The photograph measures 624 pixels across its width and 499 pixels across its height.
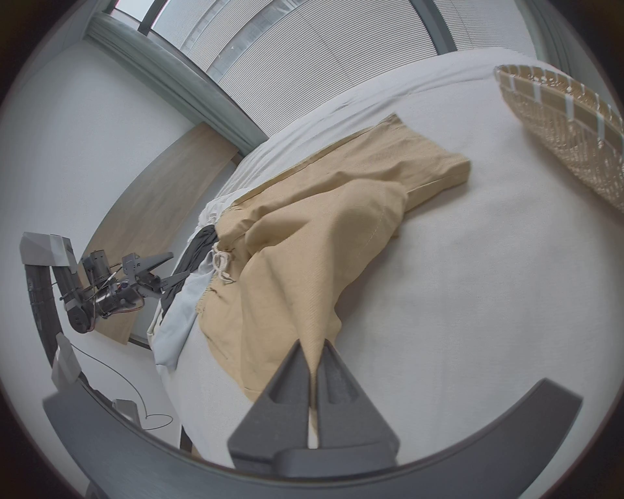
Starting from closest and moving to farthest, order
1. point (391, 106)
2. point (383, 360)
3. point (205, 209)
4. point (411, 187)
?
point (383, 360), point (411, 187), point (391, 106), point (205, 209)

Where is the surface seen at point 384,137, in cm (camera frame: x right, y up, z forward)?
(12.0, 18.5, 23.2)

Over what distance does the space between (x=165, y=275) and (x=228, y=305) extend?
81.4 cm

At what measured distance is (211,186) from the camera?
1.044 metres

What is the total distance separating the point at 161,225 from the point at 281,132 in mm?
884

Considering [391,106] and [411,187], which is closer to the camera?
[411,187]

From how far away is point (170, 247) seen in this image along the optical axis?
772 mm

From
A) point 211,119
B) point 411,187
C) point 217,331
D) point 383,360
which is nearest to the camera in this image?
point 383,360

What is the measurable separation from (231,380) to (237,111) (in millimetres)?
1440

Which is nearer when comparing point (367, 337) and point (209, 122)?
point (367, 337)

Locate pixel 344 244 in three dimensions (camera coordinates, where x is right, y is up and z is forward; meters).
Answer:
(0.021, 0.004, 0.106)

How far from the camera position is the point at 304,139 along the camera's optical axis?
1.548ft

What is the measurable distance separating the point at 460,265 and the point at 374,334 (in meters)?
0.083

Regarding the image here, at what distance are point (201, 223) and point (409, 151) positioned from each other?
0.638 meters

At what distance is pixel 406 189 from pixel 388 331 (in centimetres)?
12.2

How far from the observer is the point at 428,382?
0.077 metres

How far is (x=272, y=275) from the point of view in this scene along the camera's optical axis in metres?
0.115

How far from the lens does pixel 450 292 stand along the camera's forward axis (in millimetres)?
96

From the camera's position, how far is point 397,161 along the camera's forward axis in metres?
0.143

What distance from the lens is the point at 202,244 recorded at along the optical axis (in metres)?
0.448

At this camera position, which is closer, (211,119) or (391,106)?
(391,106)

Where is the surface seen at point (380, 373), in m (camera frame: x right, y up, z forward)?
(0.050, -0.089, 0.099)

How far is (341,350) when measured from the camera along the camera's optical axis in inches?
4.97
